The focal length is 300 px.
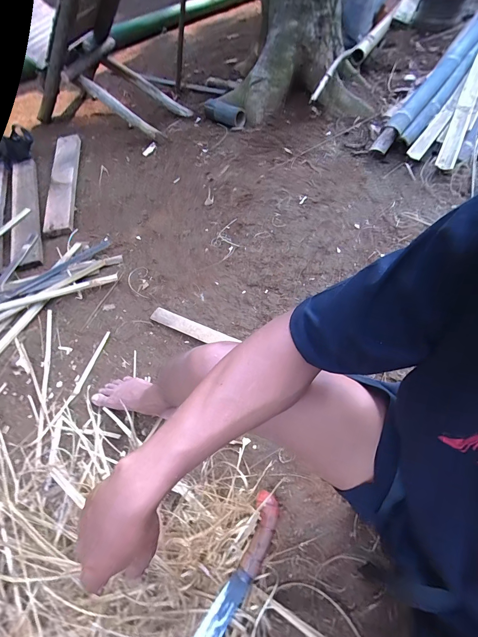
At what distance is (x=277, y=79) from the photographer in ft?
5.170

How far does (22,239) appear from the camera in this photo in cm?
112.7

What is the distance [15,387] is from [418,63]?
79.48 inches

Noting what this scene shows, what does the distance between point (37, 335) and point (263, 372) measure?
88.9 cm

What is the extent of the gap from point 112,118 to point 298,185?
1220 millimetres

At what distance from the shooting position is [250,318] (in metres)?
0.881

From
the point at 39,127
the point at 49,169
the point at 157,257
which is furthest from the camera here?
the point at 39,127

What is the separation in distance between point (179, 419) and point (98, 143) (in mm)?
1769

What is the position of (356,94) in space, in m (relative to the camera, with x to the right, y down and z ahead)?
(0.537, -1.031, 1.396)

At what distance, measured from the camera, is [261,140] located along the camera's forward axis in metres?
1.444

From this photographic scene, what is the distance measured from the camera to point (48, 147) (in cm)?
154.5

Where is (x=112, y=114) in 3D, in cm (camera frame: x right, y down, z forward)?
(-71.5, -115.2, 171.5)

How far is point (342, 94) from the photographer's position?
145.2 centimetres

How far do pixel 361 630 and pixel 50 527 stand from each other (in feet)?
1.976

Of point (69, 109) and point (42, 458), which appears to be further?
point (69, 109)

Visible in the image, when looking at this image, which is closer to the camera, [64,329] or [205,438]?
[205,438]

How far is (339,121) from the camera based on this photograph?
138.4cm

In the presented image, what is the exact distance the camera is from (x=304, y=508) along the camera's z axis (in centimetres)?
61.8

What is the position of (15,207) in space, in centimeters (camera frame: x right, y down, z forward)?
(-95.1, -47.1, 129.4)

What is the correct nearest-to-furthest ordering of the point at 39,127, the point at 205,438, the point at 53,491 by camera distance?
the point at 205,438, the point at 53,491, the point at 39,127

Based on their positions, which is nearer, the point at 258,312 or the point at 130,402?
the point at 130,402

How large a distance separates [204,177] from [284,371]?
124.2 cm

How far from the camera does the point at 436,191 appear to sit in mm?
1016
